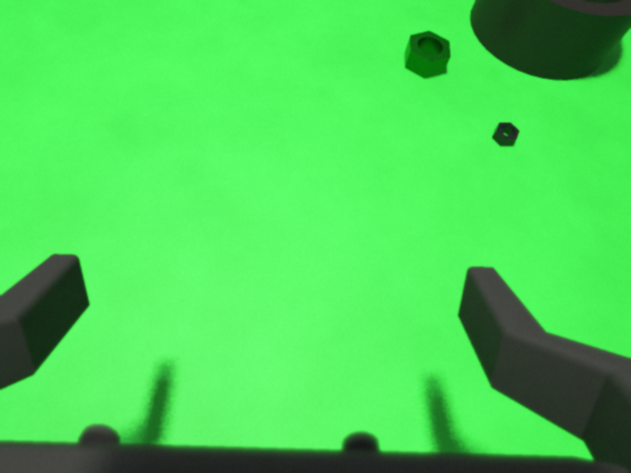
<question>Give me the range from the camera to the nut located at <507, 130>. (in centimetres) Format: JSON</question>
<answer>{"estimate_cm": 27.0}</answer>
<question>In terms of depth, which comes first from the camera: pixel <356, 364> or pixel <504, 2>? Format: JSON</question>
<answer>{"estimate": "pixel <356, 364>"}</answer>
<question>Give the depth of pixel <245, 166> relative to the camera. (in centimetres) Format: JSON</question>
<answer>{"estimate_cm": 24.2}</answer>
<question>how far away is the nut located at <507, 130> from pixel <504, 2>
(in centimetres) Format: JSON</question>
<answer>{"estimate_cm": 8.4}</answer>
